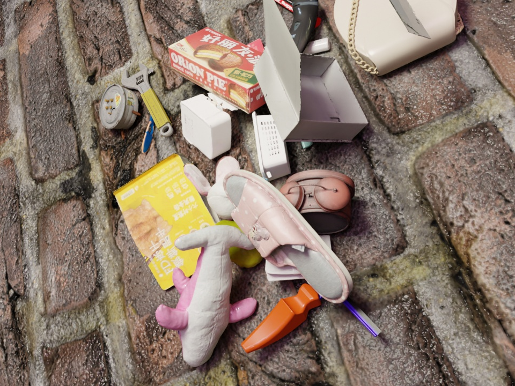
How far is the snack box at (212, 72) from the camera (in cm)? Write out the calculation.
Endpoints: (168, 47), (265, 102)
Actual span: about 22.4 cm
Apparent span = sqrt((265 - 168)^2 + (102 - 47)^2) = 112 px
Focal length: about 490 px
Depth = focal length * actual span / apparent span = 490 * 22.4 / 112 = 98.0 cm
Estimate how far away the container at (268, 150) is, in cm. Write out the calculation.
Endpoints: (266, 114), (276, 179)
Actual span: about 12.3 cm
Apparent span = sqrt((276 - 266)^2 + (179 - 114)^2) = 66 px
Depth = focal length * actual span / apparent span = 490 * 12.3 / 66 = 91.3 cm
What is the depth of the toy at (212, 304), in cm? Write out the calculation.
Endpoints: (230, 226), (191, 366)
Actual span: about 25.4 cm
Apparent span = sqrt((230 - 191)^2 + (366 - 226)^2) = 145 px
Depth = focal length * actual span / apparent span = 490 * 25.4 / 145 = 85.8 cm
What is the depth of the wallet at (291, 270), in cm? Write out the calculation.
Endpoints: (266, 276), (331, 246)
Actual span: about 12.2 cm
Apparent span = sqrt((331 - 266)^2 + (276 - 246)^2) = 72 px
Depth = focal length * actual span / apparent span = 490 * 12.2 / 72 = 83.0 cm
